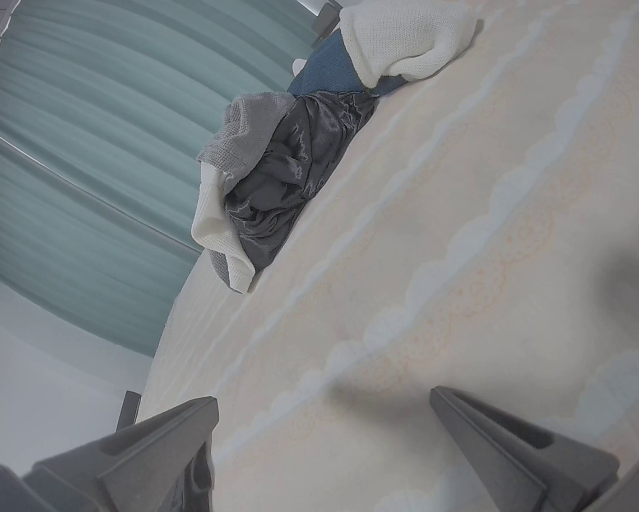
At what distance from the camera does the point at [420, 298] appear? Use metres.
0.097 m
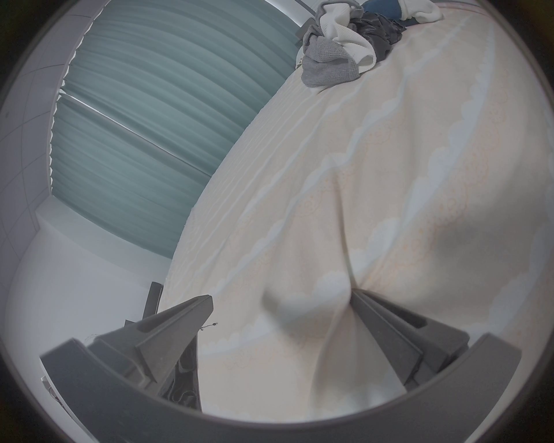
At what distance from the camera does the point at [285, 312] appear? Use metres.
0.091 m
